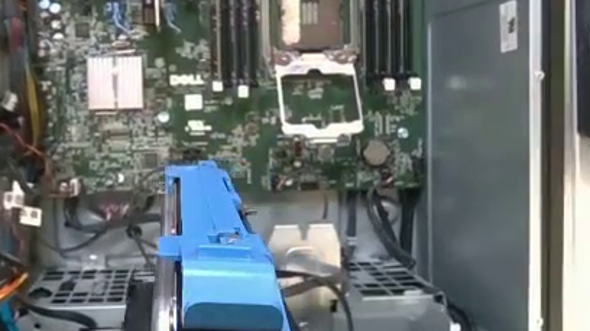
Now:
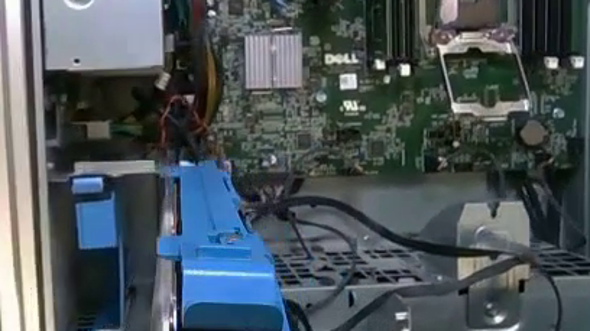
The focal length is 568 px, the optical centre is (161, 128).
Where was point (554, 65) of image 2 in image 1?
[392, 87]
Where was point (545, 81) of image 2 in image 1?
[389, 102]
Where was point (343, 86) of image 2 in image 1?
[188, 106]
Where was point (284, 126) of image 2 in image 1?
[130, 145]
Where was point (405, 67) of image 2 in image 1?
[243, 88]
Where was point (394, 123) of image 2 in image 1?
[239, 143]
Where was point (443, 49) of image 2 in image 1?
[281, 71]
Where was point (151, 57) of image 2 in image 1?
out of view
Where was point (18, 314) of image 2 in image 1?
out of view
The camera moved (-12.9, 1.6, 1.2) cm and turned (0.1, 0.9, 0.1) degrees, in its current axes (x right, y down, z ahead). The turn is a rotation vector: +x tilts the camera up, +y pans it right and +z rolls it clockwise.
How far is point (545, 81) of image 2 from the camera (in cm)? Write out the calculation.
Match in image 1: (389, 102)
Lens distortion: small
Without the rotation = (389, 102) rotated by (-0.1, -0.9, -0.1) degrees = (379, 103)
Shift in x = 379 - 545 = -166 px
Pixels from centre = 379 - 161 = 218 px
Depth = (focal length · move right - pixels from centre · move ahead) / shift = (568 · (-12.9) - 218 · 1.2) / (-166) = (-7327.2 - 261.6) / (-166) = -7588.8 / (-166) = 45.7 cm
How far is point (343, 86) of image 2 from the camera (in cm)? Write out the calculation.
Match in image 1: (188, 106)
Lens distortion: small
Without the rotation = (188, 106) rotated by (-0.1, -0.9, -0.1) degrees = (179, 107)
Shift in x = 179 - 343 = -164 px
Pixels from centre = 179 - 161 = 18 px
Depth = (focal length · move right - pixels from centre · move ahead) / shift = (568 · (-12.9) - 18 · 1.2) / (-164) = (-7327.2 - 21.6) / (-164) = -7348.8 / (-164) = 44.8 cm
